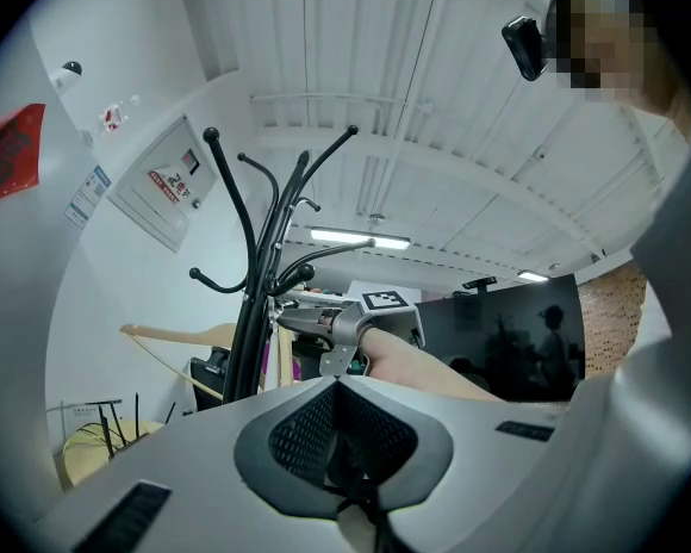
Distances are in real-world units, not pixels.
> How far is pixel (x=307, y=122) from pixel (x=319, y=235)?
Approx. 3.9 ft.
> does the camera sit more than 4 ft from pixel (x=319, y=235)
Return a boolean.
True
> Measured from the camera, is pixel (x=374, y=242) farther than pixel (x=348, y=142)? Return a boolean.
False
